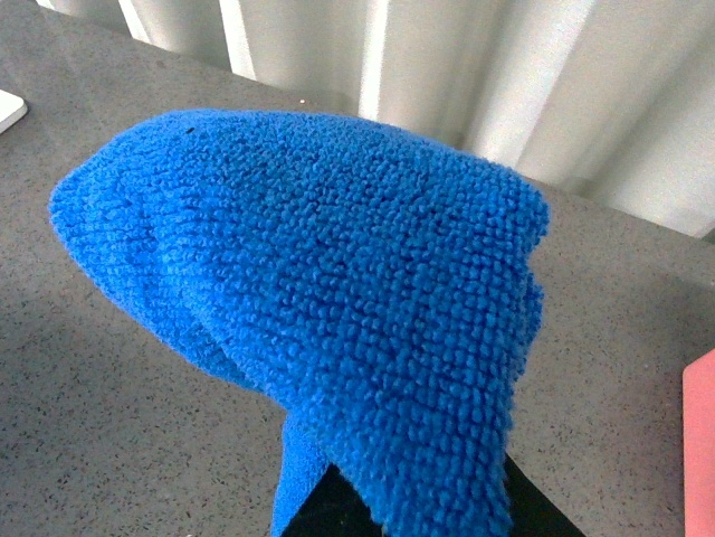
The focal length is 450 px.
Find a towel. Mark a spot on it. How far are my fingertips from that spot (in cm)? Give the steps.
Where the fingertips would meet: pixel (392, 374), depth ~ 10.0 cm
Towel: pixel (325, 291), depth ~ 6.8 cm
Forward = object depth - fingertip depth = 6.8 - 10.0 = -3.2 cm
Right of the fingertips ~ -1.3 cm
Down from the fingertips ~ -2.0 cm
Straight-line distance = sqrt(forward**2 + right**2 + down**2) = sqrt((-3.2)**2 + (-1.3)**2 + (-2.0)**2) = 4.0 cm
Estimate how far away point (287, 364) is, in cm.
6.6
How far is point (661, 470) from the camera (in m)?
0.318
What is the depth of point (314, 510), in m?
0.059
